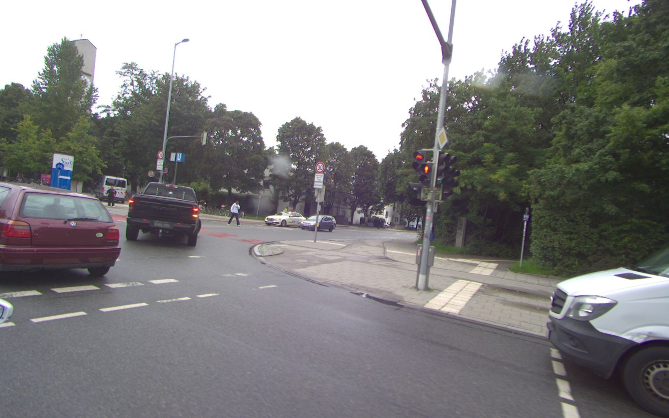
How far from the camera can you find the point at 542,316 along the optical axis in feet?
23.2

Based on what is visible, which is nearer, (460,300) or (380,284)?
(460,300)

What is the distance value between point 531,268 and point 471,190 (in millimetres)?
8118

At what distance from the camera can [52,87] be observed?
164ft

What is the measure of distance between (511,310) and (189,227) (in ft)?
29.7

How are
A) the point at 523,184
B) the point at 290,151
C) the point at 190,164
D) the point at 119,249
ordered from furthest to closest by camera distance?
the point at 290,151, the point at 190,164, the point at 523,184, the point at 119,249

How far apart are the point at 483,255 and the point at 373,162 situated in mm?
40444

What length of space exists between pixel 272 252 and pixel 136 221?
14.5 ft

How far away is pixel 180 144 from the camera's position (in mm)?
39538

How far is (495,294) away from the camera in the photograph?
9002mm

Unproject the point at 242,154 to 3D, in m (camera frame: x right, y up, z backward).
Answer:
(-10.81, 7.10, -39.79)

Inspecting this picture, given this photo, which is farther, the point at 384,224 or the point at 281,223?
the point at 384,224

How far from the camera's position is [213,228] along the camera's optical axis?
19.8 meters

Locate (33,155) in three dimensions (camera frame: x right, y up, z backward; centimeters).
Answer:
(-3079, 617, -3504)

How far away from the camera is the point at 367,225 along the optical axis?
6562 cm

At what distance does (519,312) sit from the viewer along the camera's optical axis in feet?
23.8

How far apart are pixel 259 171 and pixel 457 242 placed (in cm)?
2675

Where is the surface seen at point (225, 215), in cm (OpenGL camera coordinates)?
(-1197, 32, -3737)

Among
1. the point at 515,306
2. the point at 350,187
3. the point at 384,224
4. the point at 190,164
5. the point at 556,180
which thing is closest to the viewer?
the point at 515,306

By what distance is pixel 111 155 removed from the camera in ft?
156

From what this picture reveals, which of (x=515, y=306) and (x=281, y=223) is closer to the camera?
(x=515, y=306)

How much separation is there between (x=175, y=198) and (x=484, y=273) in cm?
1136

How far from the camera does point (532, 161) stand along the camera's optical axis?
75.2 ft
